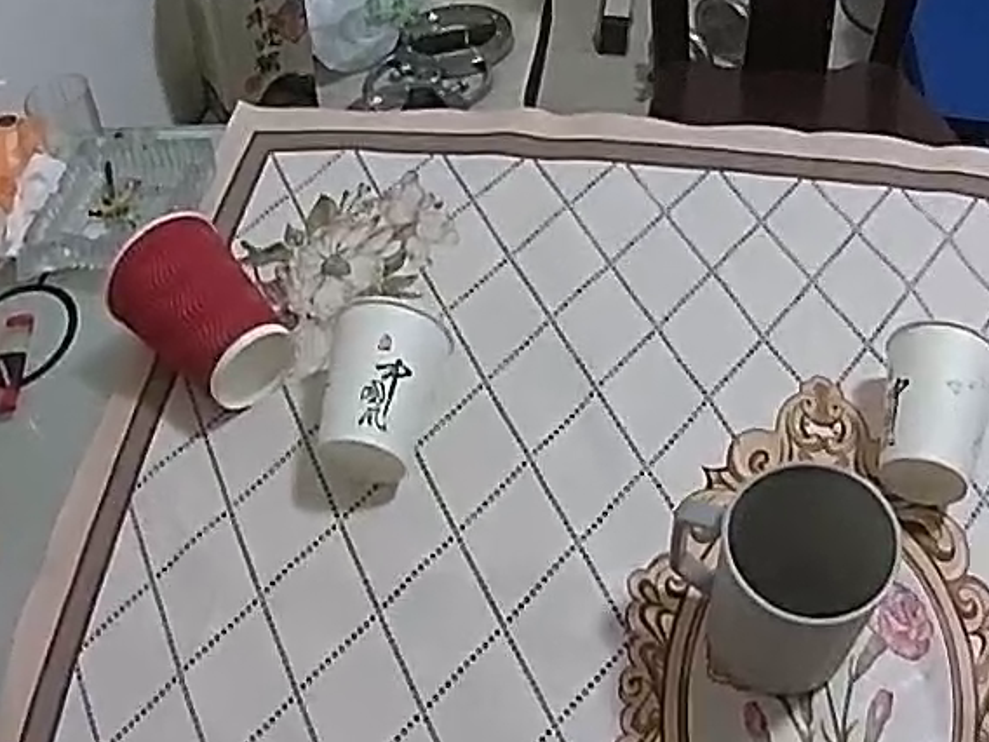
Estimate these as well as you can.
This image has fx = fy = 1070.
**The mug at pixel column 796, row 572 is how far from the camera, in cm? No need to be exact. Leave out the unit.**
49

**need width of the red paper cup at pixel column 187, row 296
In cm, please. No need to be exact. Leave out the unit.**
7

**Find the distance between the white paper cup at pixel column 941, row 368 and the camera. In cm, please. No need to be exact. Leave out the unit.**
56

